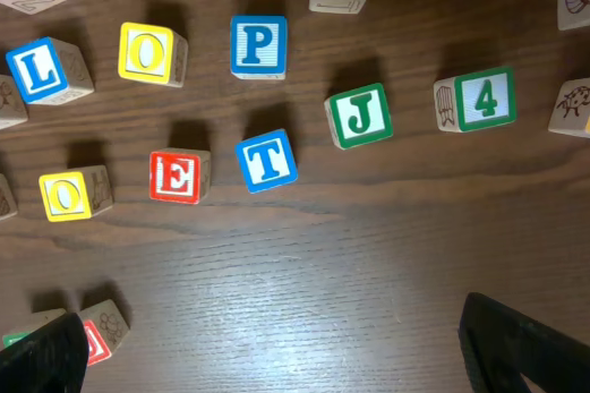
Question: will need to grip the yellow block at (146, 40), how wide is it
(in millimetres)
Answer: 30 mm

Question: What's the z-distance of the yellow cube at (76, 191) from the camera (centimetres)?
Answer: 22.4 cm

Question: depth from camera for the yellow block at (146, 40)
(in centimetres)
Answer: 20.1 cm

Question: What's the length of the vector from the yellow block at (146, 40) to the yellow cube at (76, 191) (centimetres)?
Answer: 10.0 cm

